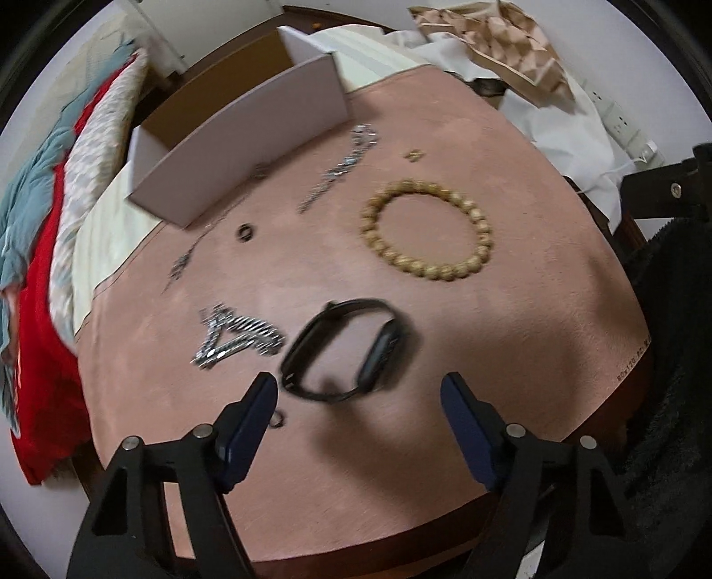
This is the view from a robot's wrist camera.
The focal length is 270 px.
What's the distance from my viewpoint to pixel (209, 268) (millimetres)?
192 mm

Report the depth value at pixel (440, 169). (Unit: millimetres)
172 mm

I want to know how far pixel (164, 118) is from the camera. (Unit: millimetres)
181 mm

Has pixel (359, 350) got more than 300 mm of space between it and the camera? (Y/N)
N

